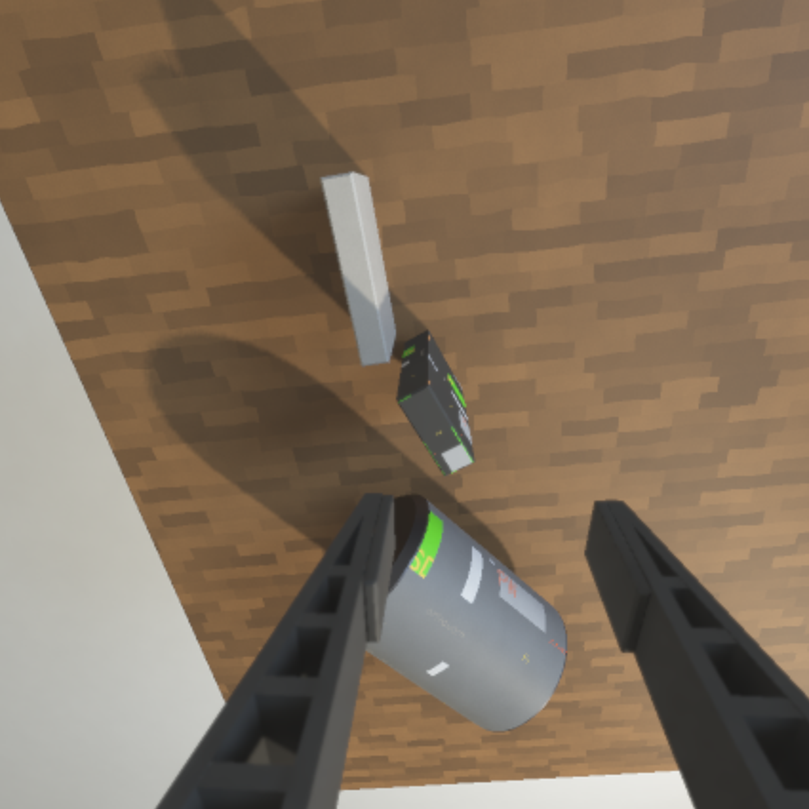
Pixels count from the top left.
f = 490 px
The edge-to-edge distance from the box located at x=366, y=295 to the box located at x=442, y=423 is 0.006 m.
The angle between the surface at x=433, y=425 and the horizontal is 0 deg.
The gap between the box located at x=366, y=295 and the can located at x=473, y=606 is 0.074 m.
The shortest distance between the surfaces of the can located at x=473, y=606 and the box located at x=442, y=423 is 0.040 m.
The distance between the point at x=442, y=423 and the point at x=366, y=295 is 0.053 m.
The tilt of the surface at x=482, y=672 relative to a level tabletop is 15 deg.
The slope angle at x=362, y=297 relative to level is 1 deg.
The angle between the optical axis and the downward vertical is 23 deg.
